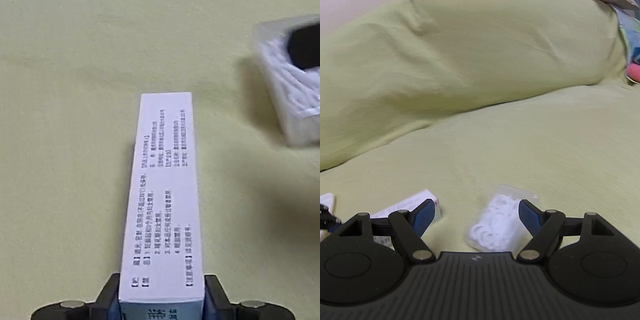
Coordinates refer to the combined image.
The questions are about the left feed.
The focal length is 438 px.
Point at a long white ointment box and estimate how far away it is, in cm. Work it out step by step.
Location: (162, 201)
Endpoints: (125, 225), (200, 225)
Apparent span = 200 - 125 = 75 px
True span ≈ 2.5 cm
Distance from the camera = focal length * true span / apparent span = 438 * 2.5 / 75 = 14.6 cm
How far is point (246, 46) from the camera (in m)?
0.299
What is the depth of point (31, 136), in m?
0.271
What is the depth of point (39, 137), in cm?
26.9
